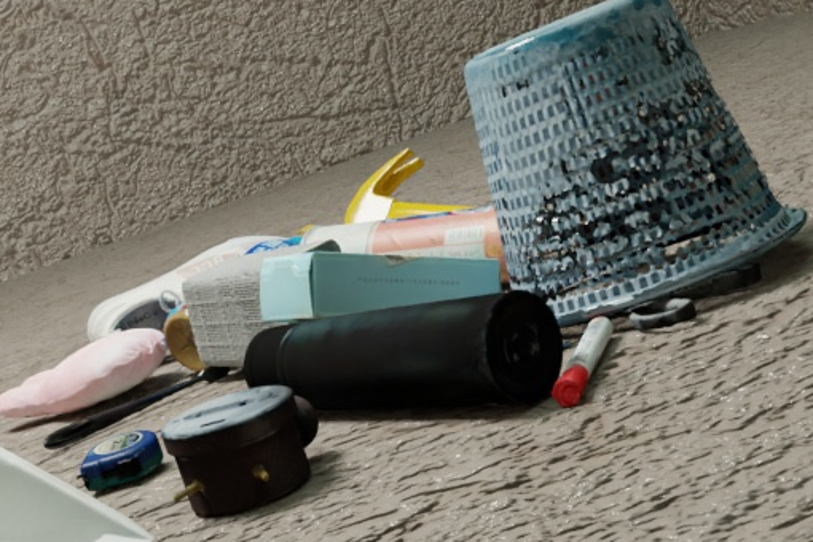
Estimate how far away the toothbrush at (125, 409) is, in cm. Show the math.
Edges: (43, 445), (225, 367)
True size across the line of sight ≈ 16.3 cm
Apparent size = sqrt((225 - 43)^2 + (445 - 367)^2) = 198 px
Focal length ≈ 1460 px
Depth = focal length * true size / apparent size = 1460 * 16.3 / 198 = 120.2 cm
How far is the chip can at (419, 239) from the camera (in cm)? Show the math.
Edges: (303, 235), (511, 272)
True size across the line of sight ≈ 18.5 cm
Apparent size = sqrt((511 - 303)^2 + (272 - 235)^2) = 211 px
Depth = focal length * true size / apparent size = 1460 * 18.5 / 211 = 128.0 cm
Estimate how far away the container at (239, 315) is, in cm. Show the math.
Edges: (327, 241), (220, 368)
True size across the line of sight ≈ 13.8 cm
Apparent size = sqrt((327 - 220)^2 + (368 - 241)^2) = 166 px
Depth = focal length * true size / apparent size = 1460 * 13.8 / 166 = 121.4 cm
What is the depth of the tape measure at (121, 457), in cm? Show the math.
Edges: (80, 478), (161, 445)
True size across the line of sight ≈ 6.0 cm
Apparent size = sqrt((161 - 80)^2 + (478 - 445)^2) = 87 px
Depth = focal length * true size / apparent size = 1460 * 6.0 / 87 = 100.7 cm
